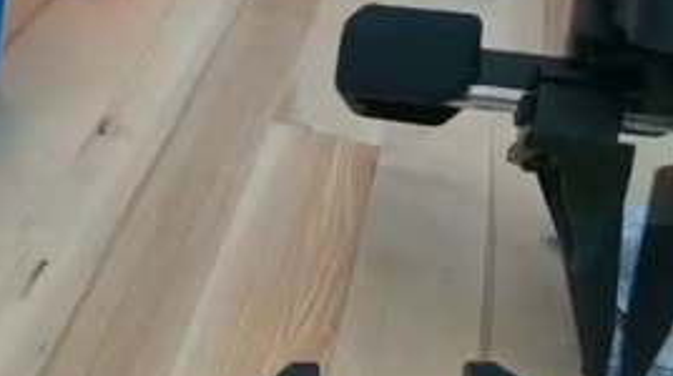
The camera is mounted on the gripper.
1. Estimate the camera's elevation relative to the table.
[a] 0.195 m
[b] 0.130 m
[a]
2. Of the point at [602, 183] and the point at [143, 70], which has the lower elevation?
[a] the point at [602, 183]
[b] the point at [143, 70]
[b]
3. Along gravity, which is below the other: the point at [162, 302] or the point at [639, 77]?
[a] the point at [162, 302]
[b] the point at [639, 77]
[a]
